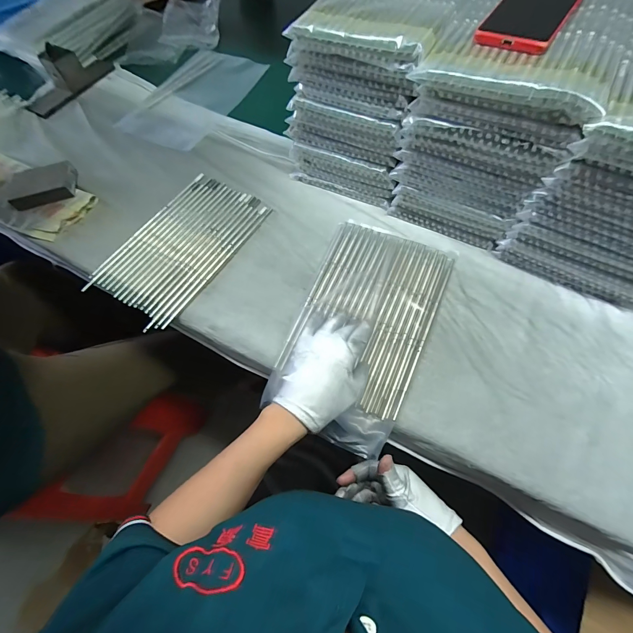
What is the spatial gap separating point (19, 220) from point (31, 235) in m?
0.050

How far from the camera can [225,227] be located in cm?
53.7

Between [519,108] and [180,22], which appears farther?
[180,22]

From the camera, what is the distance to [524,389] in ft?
1.311

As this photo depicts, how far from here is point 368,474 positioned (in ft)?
1.234

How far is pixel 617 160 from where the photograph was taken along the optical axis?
0.313 metres

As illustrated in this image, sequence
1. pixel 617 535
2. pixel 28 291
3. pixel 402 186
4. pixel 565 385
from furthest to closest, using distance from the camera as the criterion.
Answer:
pixel 28 291, pixel 402 186, pixel 565 385, pixel 617 535

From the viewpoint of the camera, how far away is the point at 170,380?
0.751 m

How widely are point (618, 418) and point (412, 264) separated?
1.004ft

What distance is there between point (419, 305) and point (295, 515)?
0.990 ft

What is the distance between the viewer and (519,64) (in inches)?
13.36

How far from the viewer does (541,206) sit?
0.400 m

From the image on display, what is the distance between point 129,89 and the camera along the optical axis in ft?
2.405

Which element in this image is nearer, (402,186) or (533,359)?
(533,359)

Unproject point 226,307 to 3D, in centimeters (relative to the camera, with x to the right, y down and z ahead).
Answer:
(-12.7, -1.3, 45.9)

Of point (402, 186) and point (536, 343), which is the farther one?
point (402, 186)

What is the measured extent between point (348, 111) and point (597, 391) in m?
0.484

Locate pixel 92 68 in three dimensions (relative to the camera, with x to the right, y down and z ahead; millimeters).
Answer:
(-521, -577, 755)

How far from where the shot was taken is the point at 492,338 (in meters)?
0.434

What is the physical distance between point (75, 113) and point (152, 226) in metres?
0.418

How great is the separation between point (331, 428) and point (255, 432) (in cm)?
9.8

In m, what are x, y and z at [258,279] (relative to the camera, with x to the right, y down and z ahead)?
(-0.085, -0.054, 0.479)

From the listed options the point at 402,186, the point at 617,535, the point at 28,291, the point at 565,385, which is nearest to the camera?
the point at 617,535
